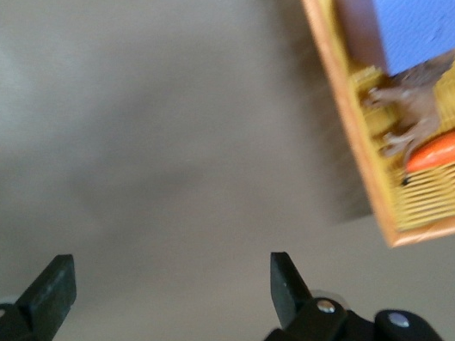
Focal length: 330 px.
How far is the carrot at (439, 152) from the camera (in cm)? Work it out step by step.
Physical span ~ 2.5 cm
Edge pixels: (436, 139), (443, 164)
Span in the image = sqrt((443 - 436)**2 + (164 - 139)**2) = 26 px
Depth = focal length * physical span / span in the image = 330 * 2.5 / 26 = 31.7 cm
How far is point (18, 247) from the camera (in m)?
0.406
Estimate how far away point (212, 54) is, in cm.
31.2
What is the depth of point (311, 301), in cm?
10.8
